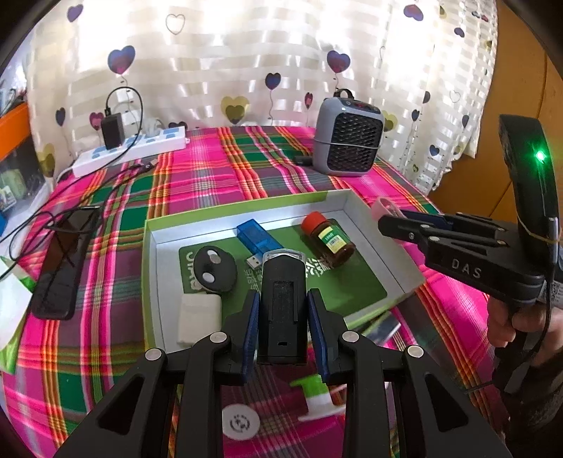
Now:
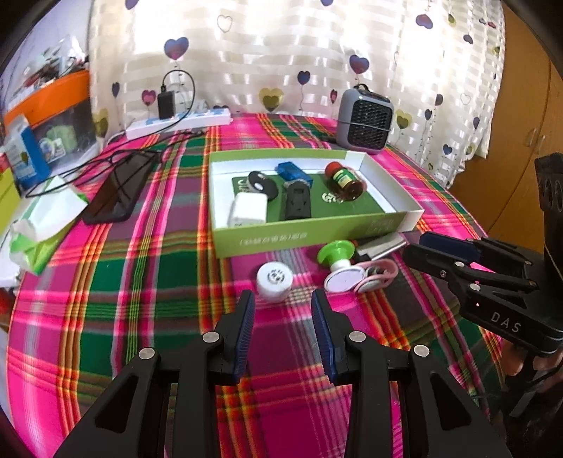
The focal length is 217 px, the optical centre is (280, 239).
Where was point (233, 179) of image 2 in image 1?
[180, 250]
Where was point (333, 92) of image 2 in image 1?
[308, 95]
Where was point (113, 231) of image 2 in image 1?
[62, 332]
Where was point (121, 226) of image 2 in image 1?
[68, 326]
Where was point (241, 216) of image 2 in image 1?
[187, 340]
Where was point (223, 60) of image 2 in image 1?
[175, 69]
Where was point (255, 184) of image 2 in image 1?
[204, 275]
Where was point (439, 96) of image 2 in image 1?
[426, 93]
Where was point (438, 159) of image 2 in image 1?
[424, 161]
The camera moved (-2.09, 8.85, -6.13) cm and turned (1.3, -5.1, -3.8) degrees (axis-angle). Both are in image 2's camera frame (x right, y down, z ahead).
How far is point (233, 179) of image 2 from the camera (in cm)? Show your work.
Match in image 1: (180, 250)
Lens distortion: too large to triangulate
Depth by eye ≈ 27.2 cm
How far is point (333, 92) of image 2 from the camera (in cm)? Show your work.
Match in image 1: (308, 95)
Lens distortion: too large to triangulate
Depth by eye ≈ 52.5 cm
